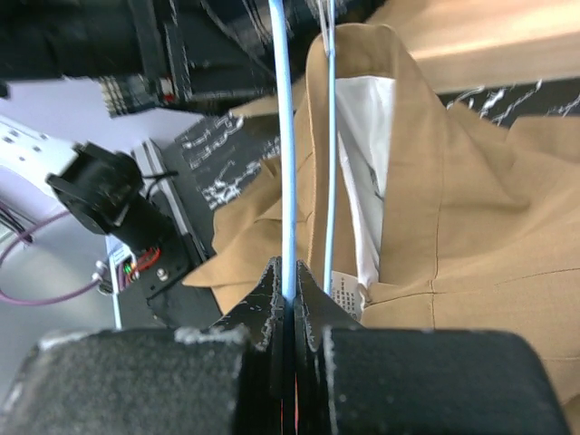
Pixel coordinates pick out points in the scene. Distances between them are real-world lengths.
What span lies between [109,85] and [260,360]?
0.373m

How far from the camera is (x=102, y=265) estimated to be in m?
0.515

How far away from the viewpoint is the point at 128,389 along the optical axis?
0.031 metres

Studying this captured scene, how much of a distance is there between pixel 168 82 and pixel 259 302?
8.18 inches

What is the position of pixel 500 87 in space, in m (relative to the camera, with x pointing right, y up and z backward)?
(0.237, 0.153, -0.402)

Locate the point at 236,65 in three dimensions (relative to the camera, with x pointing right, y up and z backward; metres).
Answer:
(-0.043, 0.118, -0.267)

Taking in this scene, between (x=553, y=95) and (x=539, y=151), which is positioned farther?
(x=553, y=95)

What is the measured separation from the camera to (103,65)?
0.249 m

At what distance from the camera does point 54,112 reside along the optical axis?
0.618 meters

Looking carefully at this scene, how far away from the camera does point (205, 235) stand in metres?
0.469

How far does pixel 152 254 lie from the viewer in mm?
465

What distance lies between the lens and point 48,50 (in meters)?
0.230

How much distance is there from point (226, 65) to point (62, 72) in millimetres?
113

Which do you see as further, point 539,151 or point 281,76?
point 539,151

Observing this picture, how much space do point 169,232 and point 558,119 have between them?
450mm

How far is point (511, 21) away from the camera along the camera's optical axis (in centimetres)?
45.5

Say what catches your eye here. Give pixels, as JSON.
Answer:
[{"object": "light-blue wire hanger", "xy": [284, 136]}]

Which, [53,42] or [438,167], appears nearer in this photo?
[53,42]
